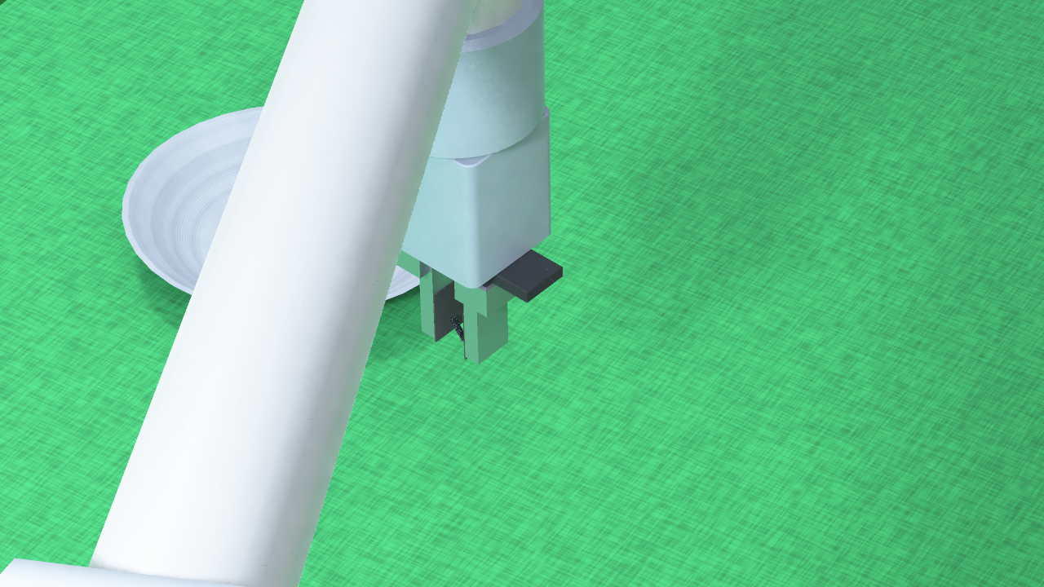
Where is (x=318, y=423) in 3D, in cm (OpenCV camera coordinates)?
(-5.7, 3.6, 108.3)

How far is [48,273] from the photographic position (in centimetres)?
184.7

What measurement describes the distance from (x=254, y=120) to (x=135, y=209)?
9.2 centimetres

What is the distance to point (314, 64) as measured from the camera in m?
1.226

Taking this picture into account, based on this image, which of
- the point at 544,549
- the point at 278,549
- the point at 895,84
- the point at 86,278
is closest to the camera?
the point at 278,549

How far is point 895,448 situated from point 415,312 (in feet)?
0.786

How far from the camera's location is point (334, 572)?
1.686 m

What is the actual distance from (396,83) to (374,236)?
0.258 ft

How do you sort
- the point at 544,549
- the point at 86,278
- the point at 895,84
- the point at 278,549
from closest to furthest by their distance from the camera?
the point at 278,549 < the point at 544,549 < the point at 86,278 < the point at 895,84

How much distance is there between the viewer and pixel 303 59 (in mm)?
1233

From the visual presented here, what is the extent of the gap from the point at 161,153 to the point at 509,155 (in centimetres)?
43.3

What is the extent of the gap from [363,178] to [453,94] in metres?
0.278

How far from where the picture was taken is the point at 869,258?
187.0 cm

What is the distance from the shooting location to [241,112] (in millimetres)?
1911

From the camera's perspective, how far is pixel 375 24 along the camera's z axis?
4.083ft

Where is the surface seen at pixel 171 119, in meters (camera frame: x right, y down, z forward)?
(-0.177, -0.088, 1.948)

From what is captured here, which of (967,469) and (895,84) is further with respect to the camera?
(895,84)

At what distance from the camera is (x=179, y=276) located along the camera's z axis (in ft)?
5.959

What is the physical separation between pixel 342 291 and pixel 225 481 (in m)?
0.109

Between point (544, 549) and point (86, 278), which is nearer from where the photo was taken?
point (544, 549)

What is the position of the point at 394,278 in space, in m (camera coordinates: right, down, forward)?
(-0.061, -0.007, 1.835)

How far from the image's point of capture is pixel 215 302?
1116 millimetres
